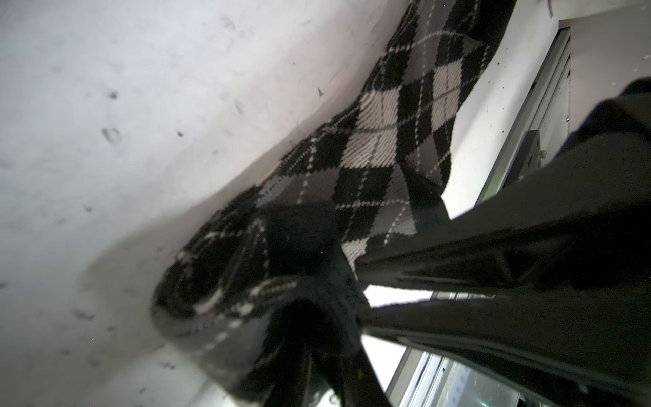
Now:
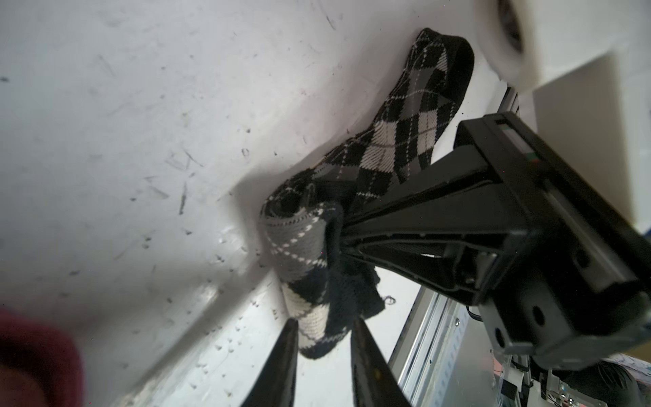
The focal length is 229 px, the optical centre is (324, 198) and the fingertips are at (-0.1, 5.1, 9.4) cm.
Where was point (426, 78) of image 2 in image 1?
[445, 12]
